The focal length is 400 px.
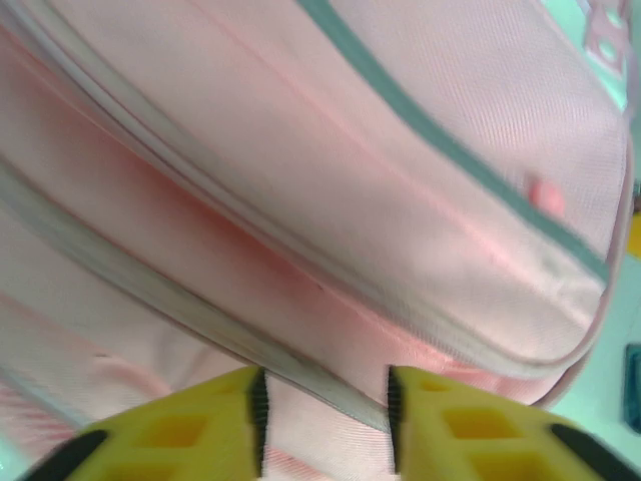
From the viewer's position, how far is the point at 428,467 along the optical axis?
2.59 inches

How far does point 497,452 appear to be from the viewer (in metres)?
0.058

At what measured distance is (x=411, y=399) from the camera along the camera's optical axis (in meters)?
0.077

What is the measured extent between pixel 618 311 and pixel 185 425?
0.438 m

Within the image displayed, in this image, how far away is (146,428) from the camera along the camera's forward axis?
0.068 m

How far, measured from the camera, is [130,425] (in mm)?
66

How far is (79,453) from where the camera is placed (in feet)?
0.190

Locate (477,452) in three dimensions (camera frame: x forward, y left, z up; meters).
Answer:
(0.058, -0.023, -0.031)

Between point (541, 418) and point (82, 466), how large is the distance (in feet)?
0.235

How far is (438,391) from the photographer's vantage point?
77 mm

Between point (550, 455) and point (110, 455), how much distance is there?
0.065 metres

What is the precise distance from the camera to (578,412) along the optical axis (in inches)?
13.59

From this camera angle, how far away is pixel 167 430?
0.071 meters

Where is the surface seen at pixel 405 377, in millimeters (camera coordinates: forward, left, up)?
(86, -18, -30)

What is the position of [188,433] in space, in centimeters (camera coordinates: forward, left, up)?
(7.1, 2.4, -3.5)

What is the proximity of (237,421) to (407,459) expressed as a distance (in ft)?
0.122
